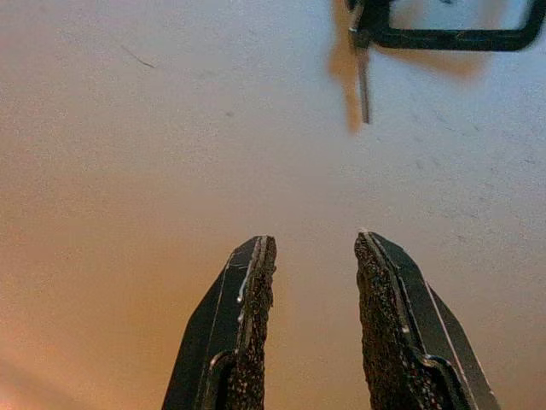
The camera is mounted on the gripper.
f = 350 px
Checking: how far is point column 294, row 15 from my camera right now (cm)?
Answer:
Roughly 13.3 centimeters.
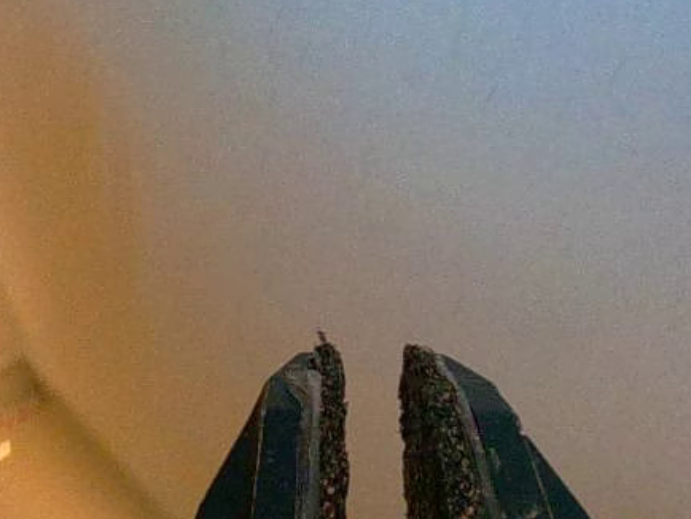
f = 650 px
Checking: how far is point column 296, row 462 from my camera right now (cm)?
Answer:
Roughly 7.7 centimeters.
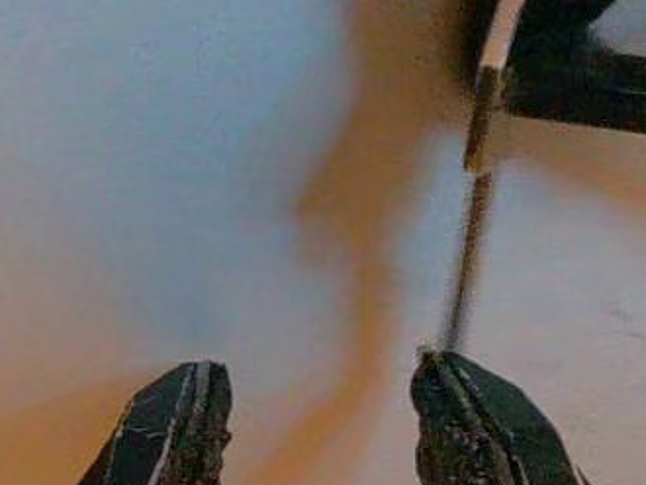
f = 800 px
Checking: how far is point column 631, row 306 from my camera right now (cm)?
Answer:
Roughly 12.1 centimeters.
